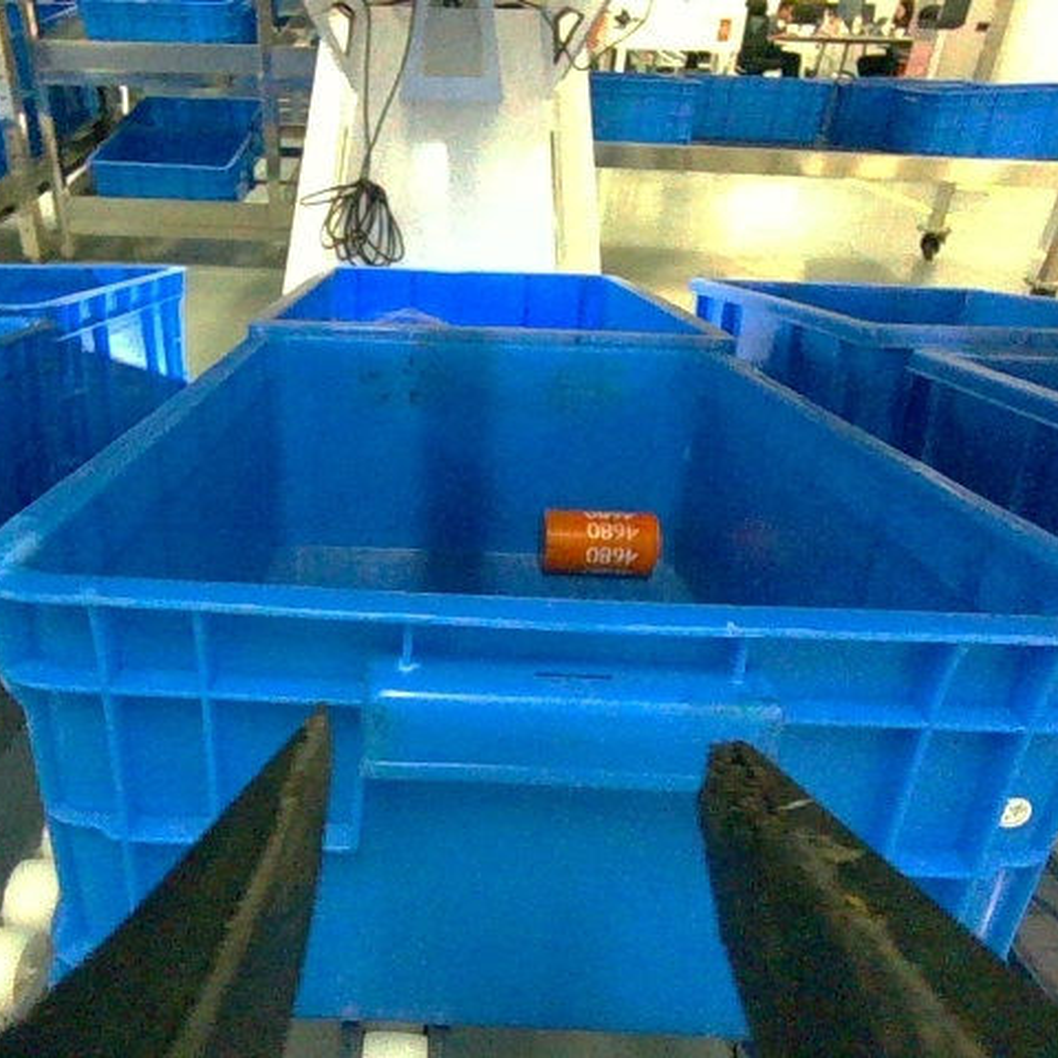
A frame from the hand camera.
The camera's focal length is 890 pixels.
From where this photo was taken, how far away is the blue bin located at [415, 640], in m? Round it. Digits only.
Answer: 0.22
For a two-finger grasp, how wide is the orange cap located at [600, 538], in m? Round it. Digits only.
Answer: 0.04
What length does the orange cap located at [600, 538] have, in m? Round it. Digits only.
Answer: 0.08
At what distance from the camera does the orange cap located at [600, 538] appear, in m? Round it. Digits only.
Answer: 0.60
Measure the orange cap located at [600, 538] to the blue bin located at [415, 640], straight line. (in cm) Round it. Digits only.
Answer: 40
